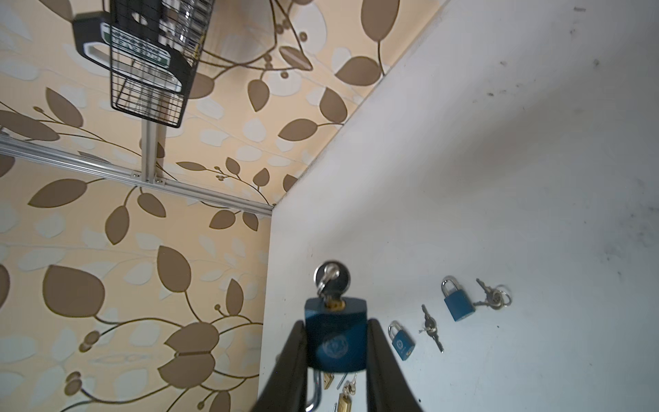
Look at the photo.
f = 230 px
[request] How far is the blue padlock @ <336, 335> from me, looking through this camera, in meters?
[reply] Roughly 0.083 m from the viewpoint.
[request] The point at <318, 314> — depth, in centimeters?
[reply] About 8.7 cm.
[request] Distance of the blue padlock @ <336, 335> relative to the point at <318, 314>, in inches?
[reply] About 0.4 in apart.
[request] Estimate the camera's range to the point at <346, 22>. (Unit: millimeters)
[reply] Roughly 445 mm.
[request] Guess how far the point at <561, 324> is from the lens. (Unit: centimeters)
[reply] Depth: 19.7 cm.
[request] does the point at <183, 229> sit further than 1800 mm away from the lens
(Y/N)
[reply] N
